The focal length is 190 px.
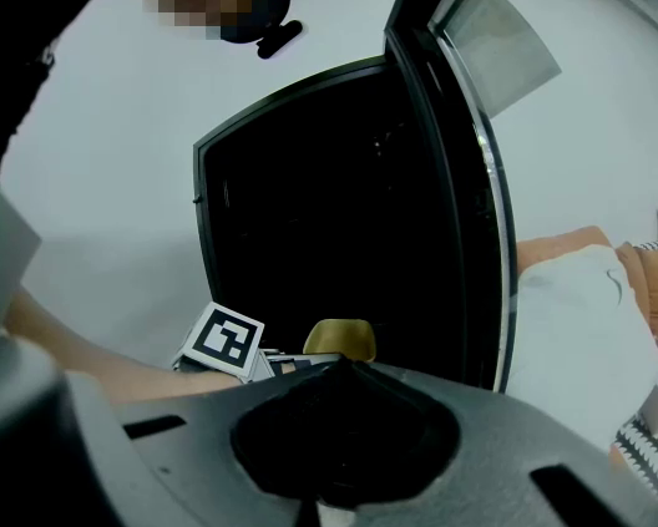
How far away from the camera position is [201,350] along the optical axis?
148mm

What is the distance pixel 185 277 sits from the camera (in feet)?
1.741

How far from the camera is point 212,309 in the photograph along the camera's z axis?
18.9 cm

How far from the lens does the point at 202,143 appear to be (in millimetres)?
282

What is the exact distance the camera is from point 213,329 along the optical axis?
0.170m

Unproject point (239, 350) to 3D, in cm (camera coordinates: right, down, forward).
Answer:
(-8.9, 8.4, 16.8)

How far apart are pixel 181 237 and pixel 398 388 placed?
0.709 m

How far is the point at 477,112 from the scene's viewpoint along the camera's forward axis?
99 millimetres

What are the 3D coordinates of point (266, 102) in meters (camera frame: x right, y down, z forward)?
(-0.101, -0.243, 0.233)

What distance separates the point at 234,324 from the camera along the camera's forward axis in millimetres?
188

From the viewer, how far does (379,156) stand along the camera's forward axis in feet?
0.810

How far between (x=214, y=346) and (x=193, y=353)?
0.80 inches

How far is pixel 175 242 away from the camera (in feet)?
1.726

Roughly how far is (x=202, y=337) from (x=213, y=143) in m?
0.309

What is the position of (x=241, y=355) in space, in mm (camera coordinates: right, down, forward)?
(-87, 88, 165)
